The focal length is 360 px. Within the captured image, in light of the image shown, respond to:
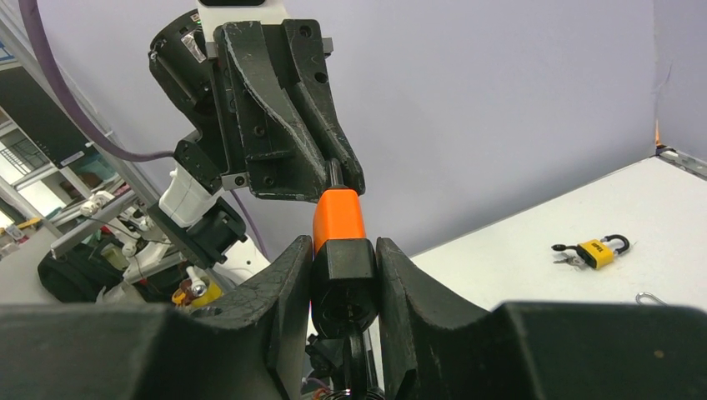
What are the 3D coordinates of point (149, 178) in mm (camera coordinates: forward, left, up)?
(734, 411, 42)

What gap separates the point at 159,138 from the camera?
70.2 cm

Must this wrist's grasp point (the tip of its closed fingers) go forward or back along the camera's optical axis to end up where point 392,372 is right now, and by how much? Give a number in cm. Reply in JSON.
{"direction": "back", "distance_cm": 7.0}

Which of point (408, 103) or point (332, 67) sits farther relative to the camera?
point (408, 103)

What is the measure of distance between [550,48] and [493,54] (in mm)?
113

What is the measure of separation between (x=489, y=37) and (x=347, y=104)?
0.959 ft

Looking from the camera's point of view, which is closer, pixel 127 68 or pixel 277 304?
pixel 277 304

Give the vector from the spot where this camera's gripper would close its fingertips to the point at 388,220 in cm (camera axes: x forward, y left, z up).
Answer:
(69.9, -9.0, -3.1)

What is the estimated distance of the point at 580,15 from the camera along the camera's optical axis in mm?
664

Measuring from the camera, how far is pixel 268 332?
60 mm

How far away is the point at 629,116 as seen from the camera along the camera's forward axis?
775 millimetres

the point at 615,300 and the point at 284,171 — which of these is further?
the point at 615,300

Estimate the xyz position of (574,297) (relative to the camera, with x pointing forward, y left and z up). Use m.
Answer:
(0.602, -0.376, -0.165)

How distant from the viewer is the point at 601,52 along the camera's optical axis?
2.301 ft

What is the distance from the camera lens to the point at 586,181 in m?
0.846

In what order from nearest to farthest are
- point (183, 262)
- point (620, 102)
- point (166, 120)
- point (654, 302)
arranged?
point (654, 302), point (166, 120), point (620, 102), point (183, 262)

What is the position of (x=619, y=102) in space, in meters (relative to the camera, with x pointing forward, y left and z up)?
(0.756, -0.567, 0.206)

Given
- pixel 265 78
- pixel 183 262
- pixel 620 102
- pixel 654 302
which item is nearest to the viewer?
pixel 265 78

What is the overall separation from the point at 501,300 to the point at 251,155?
59.7cm

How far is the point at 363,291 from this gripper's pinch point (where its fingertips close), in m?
0.036

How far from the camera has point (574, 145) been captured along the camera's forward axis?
0.797 m

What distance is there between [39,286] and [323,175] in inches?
107.61

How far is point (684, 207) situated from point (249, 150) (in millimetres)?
797

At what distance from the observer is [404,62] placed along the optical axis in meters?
0.676

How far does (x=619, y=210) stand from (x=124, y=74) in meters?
0.967

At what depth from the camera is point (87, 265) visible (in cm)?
211.9

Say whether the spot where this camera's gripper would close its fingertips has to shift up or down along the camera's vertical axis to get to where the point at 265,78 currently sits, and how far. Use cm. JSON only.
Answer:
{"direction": "up", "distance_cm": 8.3}
